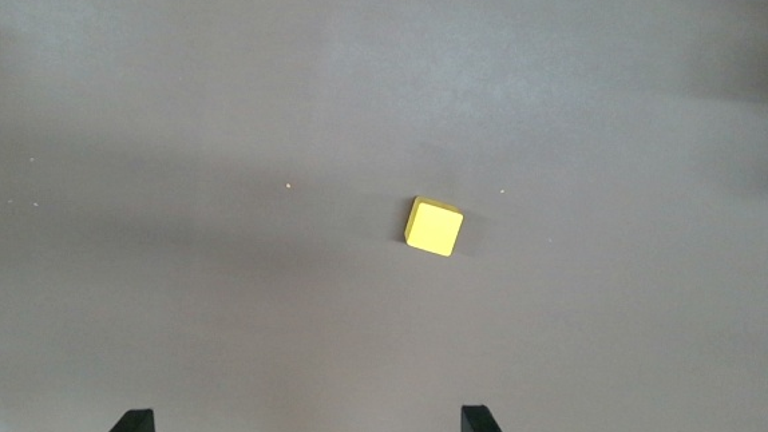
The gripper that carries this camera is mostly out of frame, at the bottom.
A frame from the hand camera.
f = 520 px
What offset, measured in the gripper's frame, separates the fingertips from the yellow block? A rough figure will do.
=> 113 mm to the right / 19 mm up / 401 mm forward
